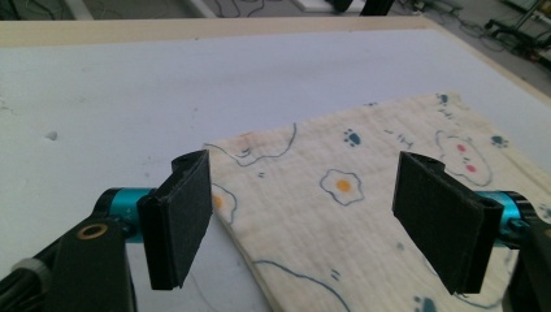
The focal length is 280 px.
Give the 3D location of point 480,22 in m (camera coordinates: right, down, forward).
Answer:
(2.127, -1.389, 2.912)

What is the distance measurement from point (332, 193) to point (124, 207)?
0.135 meters

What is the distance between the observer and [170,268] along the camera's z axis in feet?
0.226

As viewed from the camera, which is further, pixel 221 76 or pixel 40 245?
pixel 221 76

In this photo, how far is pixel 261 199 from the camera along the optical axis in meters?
0.168

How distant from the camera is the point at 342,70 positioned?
0.291 metres

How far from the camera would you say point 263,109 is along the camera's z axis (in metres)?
0.220

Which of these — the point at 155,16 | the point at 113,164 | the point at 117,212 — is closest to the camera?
the point at 117,212

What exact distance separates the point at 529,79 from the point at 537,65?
468 mm

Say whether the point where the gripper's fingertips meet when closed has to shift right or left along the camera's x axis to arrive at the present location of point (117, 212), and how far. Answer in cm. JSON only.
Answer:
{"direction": "left", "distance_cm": 5.1}

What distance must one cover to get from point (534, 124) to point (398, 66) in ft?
0.558

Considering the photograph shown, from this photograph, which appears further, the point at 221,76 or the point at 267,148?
the point at 221,76

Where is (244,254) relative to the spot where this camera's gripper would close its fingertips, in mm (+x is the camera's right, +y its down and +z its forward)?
(-25, 43, 31)

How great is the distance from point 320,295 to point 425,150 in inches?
6.44

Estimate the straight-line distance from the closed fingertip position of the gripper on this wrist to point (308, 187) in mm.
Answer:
71

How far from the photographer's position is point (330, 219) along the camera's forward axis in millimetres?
171

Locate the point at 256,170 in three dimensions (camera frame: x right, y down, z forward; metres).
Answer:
(-0.012, 0.009, 0.181)

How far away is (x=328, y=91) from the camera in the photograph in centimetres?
26.0

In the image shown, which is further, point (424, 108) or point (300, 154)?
point (424, 108)

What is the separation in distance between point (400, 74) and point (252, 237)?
266mm

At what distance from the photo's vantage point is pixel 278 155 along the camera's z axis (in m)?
0.194

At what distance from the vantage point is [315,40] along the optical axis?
319 mm

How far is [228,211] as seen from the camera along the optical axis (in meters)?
0.158

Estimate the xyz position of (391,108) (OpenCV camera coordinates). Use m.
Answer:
(0.111, -0.045, 0.269)

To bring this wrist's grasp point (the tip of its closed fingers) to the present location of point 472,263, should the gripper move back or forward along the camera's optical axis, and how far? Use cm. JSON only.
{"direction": "back", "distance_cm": 4.5}

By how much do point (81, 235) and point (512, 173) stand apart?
12.50 inches

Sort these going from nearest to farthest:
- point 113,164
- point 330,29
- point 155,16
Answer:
point 113,164 < point 330,29 < point 155,16
